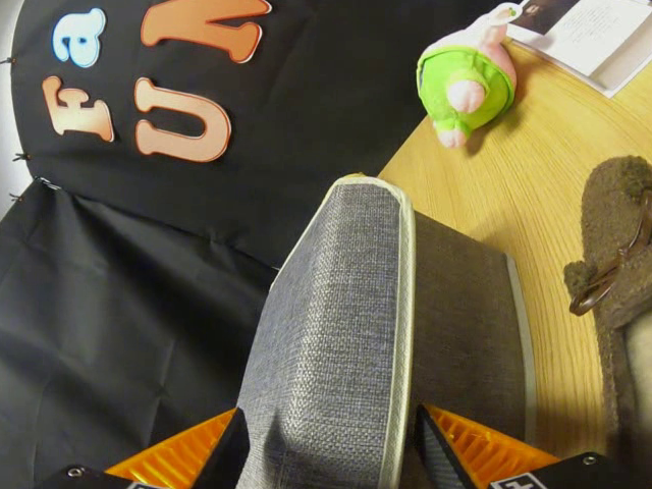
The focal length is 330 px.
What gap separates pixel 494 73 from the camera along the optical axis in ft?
0.93

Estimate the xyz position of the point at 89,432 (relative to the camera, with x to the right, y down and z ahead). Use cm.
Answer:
(-74.3, 63.9, 67.2)

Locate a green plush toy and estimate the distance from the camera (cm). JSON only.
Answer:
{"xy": [469, 82], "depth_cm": 27.8}

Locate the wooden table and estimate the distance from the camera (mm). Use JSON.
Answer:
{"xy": [534, 170], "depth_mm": 281}

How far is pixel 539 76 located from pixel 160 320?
114.8 cm

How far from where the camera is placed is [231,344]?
98.8 cm

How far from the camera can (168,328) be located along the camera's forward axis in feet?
3.11

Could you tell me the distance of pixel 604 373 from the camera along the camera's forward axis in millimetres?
138

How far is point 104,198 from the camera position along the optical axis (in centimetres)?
111.7

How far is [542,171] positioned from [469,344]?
0.700 ft

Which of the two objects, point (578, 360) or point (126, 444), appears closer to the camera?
point (578, 360)

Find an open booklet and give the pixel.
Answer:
(599, 26)

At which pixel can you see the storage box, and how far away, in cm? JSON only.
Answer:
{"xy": [472, 321], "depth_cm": 19.6}

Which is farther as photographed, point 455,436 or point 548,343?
point 548,343

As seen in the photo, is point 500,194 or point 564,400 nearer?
point 564,400

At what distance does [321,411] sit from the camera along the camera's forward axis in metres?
0.12

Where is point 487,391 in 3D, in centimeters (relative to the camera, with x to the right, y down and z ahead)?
(10.1, 10.2, 17.1)

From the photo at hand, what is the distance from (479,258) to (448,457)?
0.605 feet

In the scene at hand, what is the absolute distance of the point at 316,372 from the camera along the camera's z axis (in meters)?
0.13

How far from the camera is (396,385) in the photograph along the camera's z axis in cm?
12.3

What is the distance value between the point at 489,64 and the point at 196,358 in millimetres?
1071
